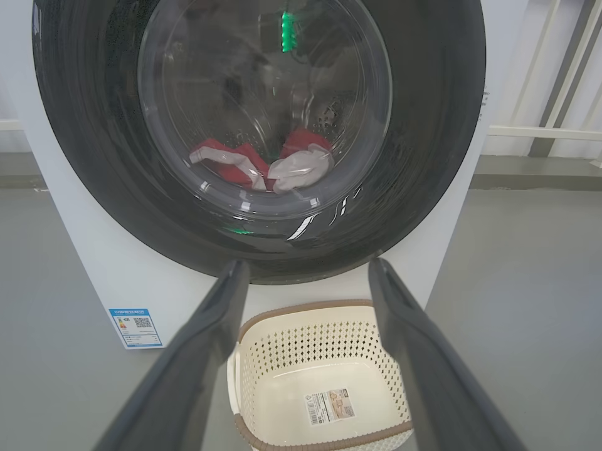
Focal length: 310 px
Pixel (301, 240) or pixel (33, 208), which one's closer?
pixel (301, 240)
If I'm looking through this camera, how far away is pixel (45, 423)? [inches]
20.1 in
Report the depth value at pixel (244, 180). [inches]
19.7 in
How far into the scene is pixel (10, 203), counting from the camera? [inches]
41.1 in
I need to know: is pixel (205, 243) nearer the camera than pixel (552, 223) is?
yes
